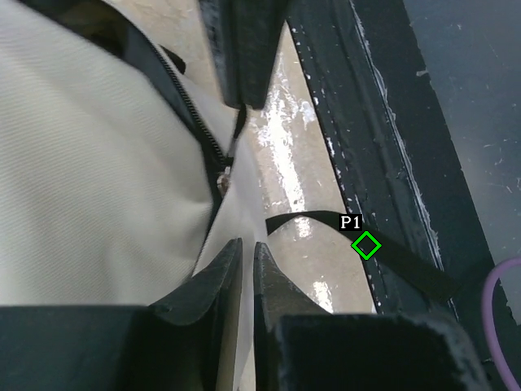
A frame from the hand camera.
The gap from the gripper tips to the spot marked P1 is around 15.3 cm.
